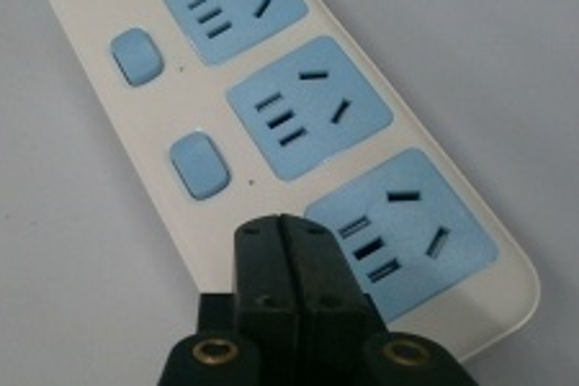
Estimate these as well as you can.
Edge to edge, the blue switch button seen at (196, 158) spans 11 mm.
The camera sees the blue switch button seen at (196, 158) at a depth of 148 mm.
